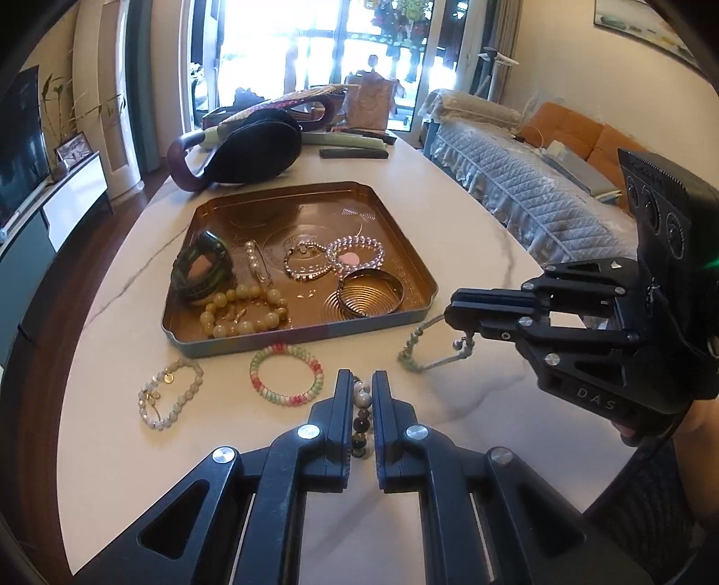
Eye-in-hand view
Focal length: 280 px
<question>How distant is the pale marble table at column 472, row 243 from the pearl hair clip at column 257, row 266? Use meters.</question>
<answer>Estimated: 0.274 m.</answer>
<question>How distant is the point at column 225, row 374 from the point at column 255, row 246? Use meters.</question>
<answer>Estimated: 0.155 m.</answer>
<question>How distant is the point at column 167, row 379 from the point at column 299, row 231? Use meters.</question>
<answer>Estimated: 0.217 m.</answer>
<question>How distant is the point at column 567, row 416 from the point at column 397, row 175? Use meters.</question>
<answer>Estimated: 0.469 m.</answer>
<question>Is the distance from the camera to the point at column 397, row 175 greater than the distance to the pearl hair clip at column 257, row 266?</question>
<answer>Yes.</answer>
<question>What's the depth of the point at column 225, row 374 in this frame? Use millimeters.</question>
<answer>Its depth is about 188 mm.</answer>
